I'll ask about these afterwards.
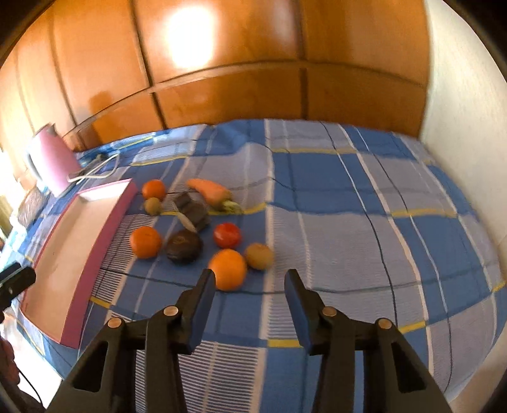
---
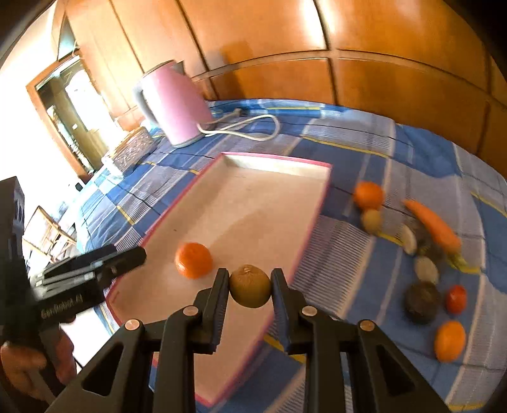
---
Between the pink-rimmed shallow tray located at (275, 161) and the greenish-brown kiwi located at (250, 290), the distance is 22.0cm.
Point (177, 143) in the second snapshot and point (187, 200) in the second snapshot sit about 28.3cm from each other.
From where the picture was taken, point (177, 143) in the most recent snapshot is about 47.4cm away.
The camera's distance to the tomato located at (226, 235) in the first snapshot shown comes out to 20.3cm.
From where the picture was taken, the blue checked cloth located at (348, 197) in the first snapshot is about 24.4cm away.
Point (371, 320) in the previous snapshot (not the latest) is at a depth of 13.3cm.
